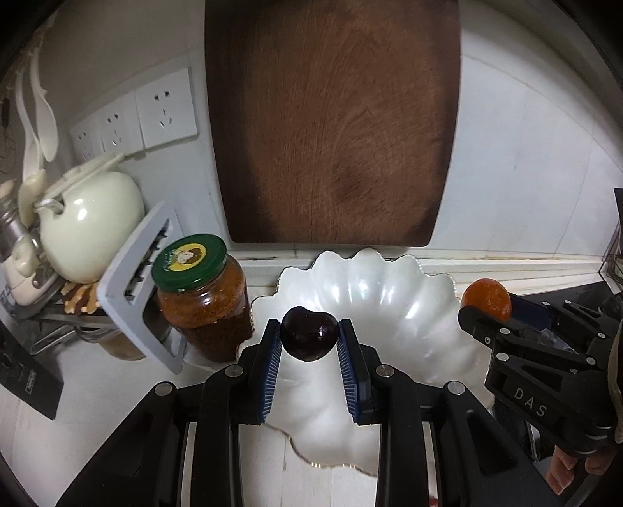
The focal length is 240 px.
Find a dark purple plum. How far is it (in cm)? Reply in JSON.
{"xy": [310, 334], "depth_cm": 10.9}
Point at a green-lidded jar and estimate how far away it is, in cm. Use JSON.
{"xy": [203, 296], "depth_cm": 20.6}
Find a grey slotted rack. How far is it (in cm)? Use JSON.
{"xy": [140, 289], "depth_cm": 20.4}
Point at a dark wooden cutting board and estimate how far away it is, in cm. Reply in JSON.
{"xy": [331, 125], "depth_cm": 21.0}
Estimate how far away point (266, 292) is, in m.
0.37
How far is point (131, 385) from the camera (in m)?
0.24
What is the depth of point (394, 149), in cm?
22.1
